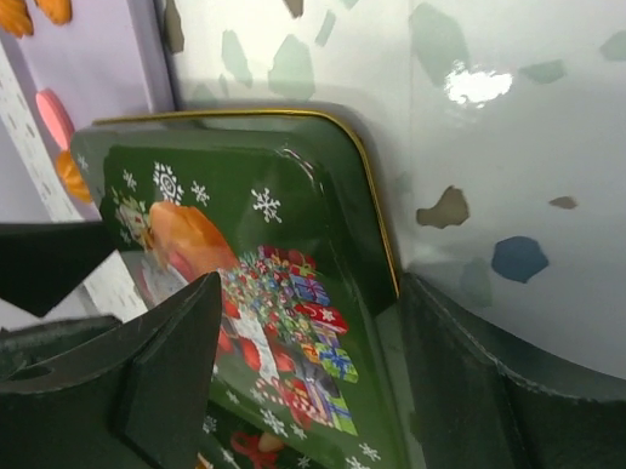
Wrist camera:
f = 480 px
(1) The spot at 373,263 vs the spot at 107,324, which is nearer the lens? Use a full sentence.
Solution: Out of the spot at 373,263 and the spot at 107,324, closest to the camera is the spot at 373,263.
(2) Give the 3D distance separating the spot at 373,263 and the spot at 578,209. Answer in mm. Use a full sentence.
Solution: The 3D distance between the spot at 373,263 and the spot at 578,209 comes to 57 mm.
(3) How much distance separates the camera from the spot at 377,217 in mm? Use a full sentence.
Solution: Along the camera's viewing axis, the spot at 377,217 is 137 mm out.
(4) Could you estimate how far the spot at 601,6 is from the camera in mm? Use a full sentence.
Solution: The distance between the camera and the spot at 601,6 comes out to 78 mm.
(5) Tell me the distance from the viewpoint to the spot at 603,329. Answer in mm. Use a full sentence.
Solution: Seen from the camera, the spot at 603,329 lies at a depth of 107 mm.
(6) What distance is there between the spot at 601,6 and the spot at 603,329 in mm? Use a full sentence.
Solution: Measured in 3D, the distance from the spot at 601,6 to the spot at 603,329 is 68 mm.
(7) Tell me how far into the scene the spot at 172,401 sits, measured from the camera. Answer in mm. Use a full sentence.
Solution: From where the picture was taken, the spot at 172,401 is about 98 mm away.
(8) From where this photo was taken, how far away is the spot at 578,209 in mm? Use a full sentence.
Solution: The camera is separated from the spot at 578,209 by 98 mm.
